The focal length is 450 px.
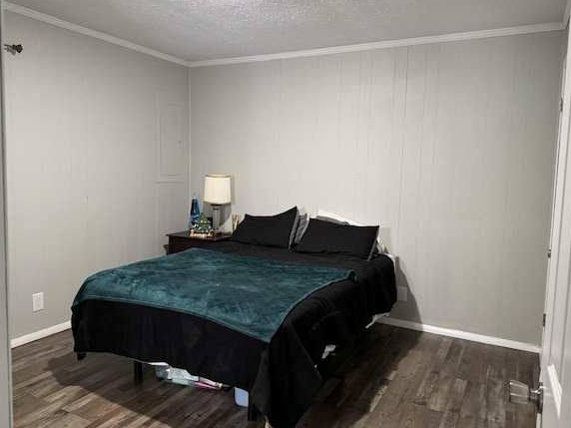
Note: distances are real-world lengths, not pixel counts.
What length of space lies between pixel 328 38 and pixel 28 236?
9.48 feet

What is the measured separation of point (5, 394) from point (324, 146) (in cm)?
390

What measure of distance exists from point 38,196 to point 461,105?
3.42m

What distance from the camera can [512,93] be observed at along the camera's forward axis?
3.52m

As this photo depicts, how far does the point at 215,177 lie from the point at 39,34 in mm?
1920

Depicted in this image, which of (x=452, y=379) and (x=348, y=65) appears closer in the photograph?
(x=452, y=379)

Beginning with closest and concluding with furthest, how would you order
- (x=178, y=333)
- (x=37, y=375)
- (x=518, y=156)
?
(x=178, y=333), (x=37, y=375), (x=518, y=156)

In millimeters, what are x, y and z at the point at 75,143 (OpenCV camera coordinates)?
(-1734, -585, 3708)

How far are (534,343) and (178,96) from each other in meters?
3.99

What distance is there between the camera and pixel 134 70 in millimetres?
4215

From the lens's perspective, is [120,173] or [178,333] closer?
[178,333]

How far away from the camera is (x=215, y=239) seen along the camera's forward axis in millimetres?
4369

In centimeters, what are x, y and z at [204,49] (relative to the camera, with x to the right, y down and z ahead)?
(-78, -157, 429)

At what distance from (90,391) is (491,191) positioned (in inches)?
127

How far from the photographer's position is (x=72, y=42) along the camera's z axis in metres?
3.62

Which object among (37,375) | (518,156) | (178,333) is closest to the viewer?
(178,333)

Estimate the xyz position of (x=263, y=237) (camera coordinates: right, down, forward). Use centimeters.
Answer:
(-20, 22, 411)

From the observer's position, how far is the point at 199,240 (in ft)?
14.2

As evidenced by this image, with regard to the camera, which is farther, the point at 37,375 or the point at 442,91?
the point at 442,91

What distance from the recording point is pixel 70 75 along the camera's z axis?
3.63 m

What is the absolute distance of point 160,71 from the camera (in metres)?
4.51

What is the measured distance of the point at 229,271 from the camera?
3.11 metres

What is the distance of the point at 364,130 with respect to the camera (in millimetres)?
4089
